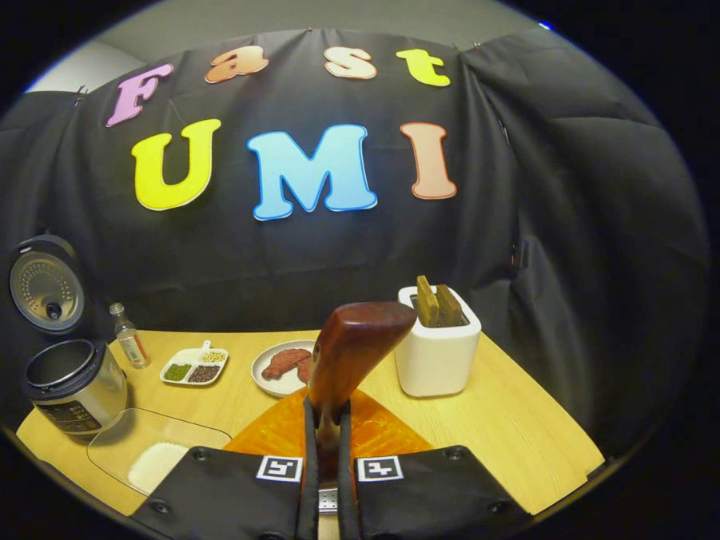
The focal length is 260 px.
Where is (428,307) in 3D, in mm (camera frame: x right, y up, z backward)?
(104, -63, -372)

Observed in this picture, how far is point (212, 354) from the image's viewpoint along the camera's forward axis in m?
0.516

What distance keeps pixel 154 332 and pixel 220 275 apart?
1.116ft

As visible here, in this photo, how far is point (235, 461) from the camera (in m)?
0.053

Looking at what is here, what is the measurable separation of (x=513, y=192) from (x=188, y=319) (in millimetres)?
1226

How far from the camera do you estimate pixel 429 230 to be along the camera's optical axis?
776 mm

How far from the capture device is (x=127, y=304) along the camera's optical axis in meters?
0.638

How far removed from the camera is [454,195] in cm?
77.1

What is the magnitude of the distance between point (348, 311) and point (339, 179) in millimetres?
693

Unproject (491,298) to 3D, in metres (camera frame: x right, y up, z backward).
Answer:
(0.472, -0.108, -0.822)

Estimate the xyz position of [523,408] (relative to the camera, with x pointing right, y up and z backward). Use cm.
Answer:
(28.8, -25.6, -30.5)

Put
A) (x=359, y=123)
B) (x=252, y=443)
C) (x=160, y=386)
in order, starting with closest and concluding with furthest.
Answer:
1. (x=252, y=443)
2. (x=160, y=386)
3. (x=359, y=123)

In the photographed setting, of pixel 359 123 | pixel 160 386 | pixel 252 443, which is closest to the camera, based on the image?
pixel 252 443

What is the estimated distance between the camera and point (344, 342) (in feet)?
0.262

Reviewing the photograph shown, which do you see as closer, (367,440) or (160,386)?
(367,440)

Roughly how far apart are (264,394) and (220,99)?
0.972 m

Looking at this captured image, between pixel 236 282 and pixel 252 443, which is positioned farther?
pixel 236 282

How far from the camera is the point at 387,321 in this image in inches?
3.21

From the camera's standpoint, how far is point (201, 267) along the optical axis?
2.216 feet

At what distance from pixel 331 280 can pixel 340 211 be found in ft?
0.764

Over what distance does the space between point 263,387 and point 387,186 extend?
0.671 m

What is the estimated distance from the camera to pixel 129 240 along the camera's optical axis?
0.599 meters
